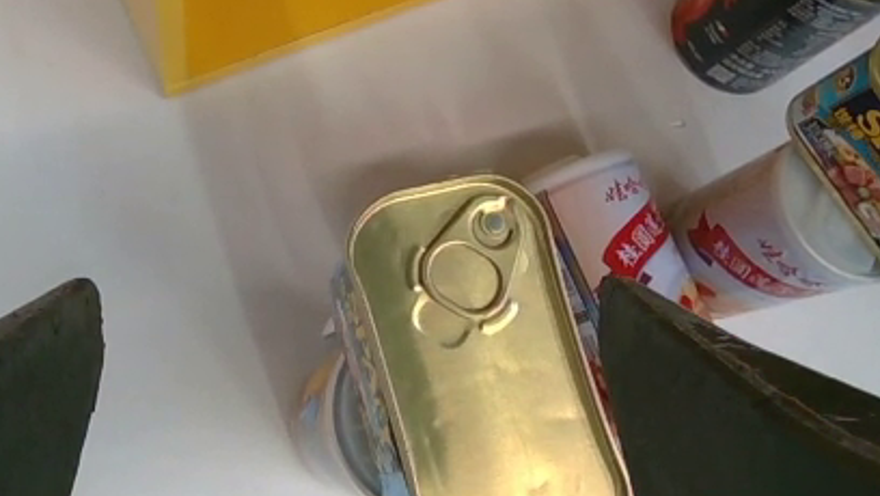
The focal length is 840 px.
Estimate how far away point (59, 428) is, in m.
0.128
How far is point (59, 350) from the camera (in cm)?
12.9
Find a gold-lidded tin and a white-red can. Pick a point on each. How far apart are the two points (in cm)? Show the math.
Gold-lidded tin: pixel (479, 402), depth ≈ 20.8 cm
White-red can: pixel (764, 233), depth ≈ 33.9 cm
Gap in the image plane ≈ 13.9 cm
Depth gap = 33.9 - 20.8 = 13.1 cm
Straight-line distance = √(gap in the image plane² + depth gap²) = √(13.9² + 13.1²) = 19.1 cm
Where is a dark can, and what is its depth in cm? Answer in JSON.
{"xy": [745, 24], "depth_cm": 42.3}
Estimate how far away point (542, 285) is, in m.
0.219
